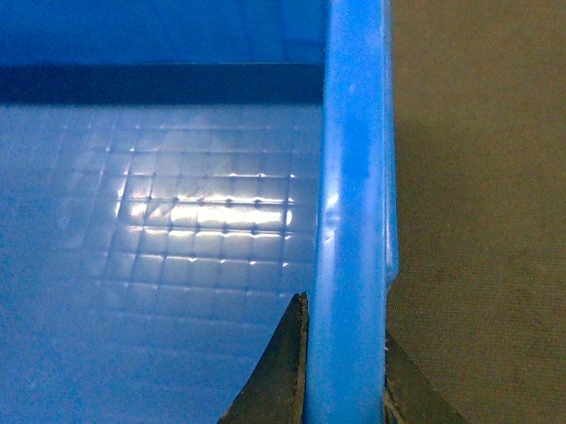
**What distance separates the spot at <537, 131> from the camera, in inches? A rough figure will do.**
The camera is separated from the spot at <537, 131> by 12 inches.

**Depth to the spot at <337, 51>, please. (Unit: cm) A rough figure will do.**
Measured from the camera, the spot at <337, 51> is 9 centimeters away.

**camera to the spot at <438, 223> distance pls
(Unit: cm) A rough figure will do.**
The depth of the spot at <438, 223> is 27 centimeters.

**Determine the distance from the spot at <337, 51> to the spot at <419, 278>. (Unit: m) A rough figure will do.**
The segment joining the spot at <337, 51> and the spot at <419, 278> has a length of 0.21 meters.

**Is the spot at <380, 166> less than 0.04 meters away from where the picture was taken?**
No.

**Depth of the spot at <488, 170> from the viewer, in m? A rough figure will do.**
The spot at <488, 170> has a depth from the camera of 0.29 meters.

